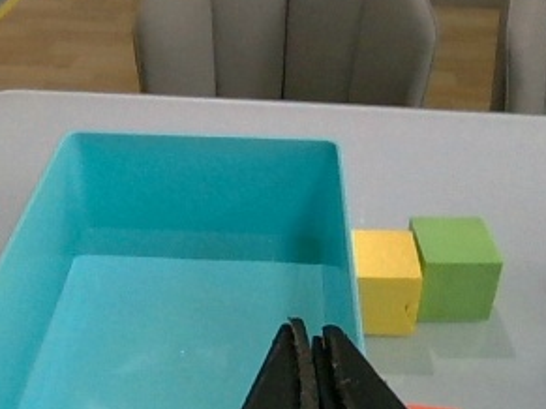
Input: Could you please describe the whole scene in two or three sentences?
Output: An open, empty turquoise bin sits on a pale table, with a yellow block and a green block beside it on the right. Dark gripper fingers reach in from the bottom of the view, and a sliver of something red-orange shows at the bottom edge. Behind the table are grey upholstered seats and a wood-look floor.
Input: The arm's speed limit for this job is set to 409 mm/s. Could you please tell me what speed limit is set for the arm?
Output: 409 mm/s
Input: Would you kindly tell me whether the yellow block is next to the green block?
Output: Yes, it is.
Input: How much extra distance from the camera does the spot at [299, 34] have compared with the spot at [36, 302]? No need to be exact.
Output: about 0.47 m
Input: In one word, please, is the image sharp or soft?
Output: Soft
